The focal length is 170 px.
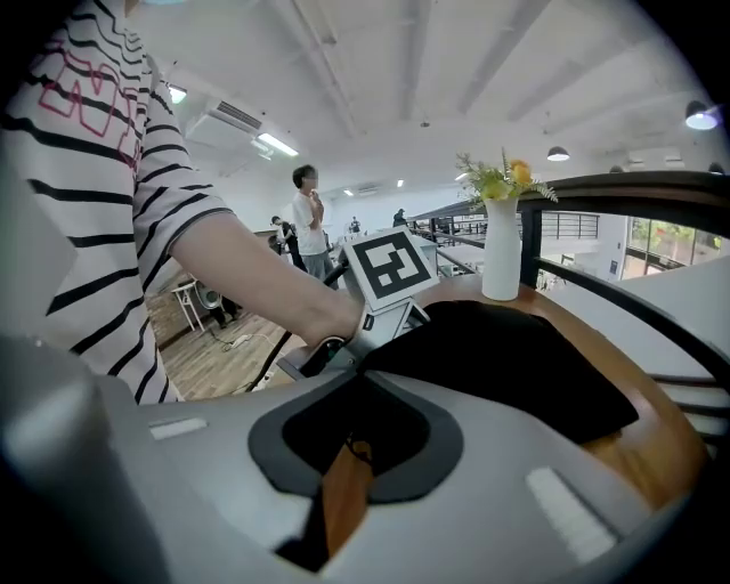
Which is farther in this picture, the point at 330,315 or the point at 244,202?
the point at 244,202

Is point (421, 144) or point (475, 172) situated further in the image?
point (421, 144)

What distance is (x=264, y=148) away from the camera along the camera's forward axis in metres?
2.88

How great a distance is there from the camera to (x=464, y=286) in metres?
0.51

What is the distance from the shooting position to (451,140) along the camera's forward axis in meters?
3.16

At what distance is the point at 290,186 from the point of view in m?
4.66

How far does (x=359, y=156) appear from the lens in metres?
3.94

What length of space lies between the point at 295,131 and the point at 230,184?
2.09 meters

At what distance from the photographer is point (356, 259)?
13.8cm

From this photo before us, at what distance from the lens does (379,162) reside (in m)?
4.00

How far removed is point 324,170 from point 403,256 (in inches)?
213.47

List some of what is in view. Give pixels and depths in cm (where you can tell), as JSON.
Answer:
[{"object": "bare forearm", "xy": [250, 280], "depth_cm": 13.8}, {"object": "table", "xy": [657, 455]}]

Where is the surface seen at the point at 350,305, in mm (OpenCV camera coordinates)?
(-11, 15, 149)

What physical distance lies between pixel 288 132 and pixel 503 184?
196.89 inches

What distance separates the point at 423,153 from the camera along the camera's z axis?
356.8cm

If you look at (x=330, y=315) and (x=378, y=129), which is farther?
(x=378, y=129)

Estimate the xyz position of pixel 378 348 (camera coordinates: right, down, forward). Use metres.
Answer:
(0.011, 0.046, 0.125)

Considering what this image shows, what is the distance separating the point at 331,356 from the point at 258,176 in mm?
5874
